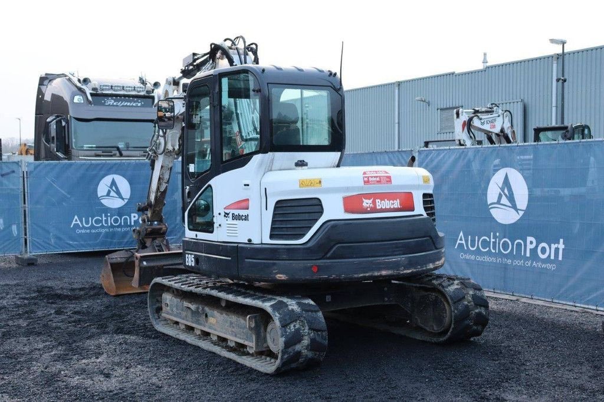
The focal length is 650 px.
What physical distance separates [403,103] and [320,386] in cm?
2981

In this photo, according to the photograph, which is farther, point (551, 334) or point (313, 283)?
point (551, 334)

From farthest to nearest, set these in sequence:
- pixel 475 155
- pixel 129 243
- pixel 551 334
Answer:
pixel 129 243 > pixel 475 155 > pixel 551 334

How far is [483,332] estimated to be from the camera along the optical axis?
26.1 ft

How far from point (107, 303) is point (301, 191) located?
15.8ft

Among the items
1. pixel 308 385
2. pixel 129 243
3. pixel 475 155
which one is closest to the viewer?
pixel 308 385

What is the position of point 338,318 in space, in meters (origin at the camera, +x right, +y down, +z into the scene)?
(0.48, 1.54, 8.58)

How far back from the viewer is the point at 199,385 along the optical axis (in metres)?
6.17

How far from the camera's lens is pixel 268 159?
662 centimetres

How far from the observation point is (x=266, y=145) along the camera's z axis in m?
6.59

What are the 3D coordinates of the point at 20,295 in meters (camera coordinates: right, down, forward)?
(-4.56, 1.53, 10.59)

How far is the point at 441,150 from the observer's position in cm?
1041

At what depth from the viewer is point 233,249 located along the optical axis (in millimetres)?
6758

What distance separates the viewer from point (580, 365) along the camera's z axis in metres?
6.71

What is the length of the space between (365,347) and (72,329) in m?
3.78

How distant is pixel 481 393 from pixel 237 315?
254cm

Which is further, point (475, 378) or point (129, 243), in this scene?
point (129, 243)

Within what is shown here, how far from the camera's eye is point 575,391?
5910 millimetres

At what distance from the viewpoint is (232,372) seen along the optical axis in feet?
21.6

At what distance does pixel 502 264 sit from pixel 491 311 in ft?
2.36

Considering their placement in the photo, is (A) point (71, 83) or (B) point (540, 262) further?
(A) point (71, 83)

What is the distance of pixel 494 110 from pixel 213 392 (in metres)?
14.2

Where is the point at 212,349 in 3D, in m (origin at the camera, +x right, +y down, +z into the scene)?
(-0.97, 1.62, 7.11)
